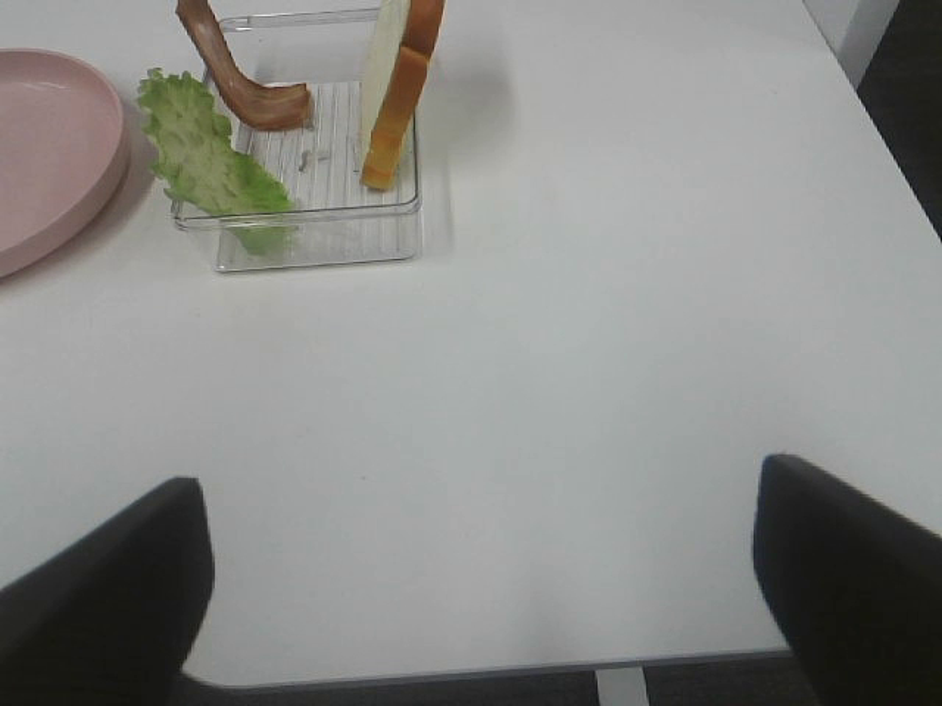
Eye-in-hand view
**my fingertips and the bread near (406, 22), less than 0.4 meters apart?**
Yes.

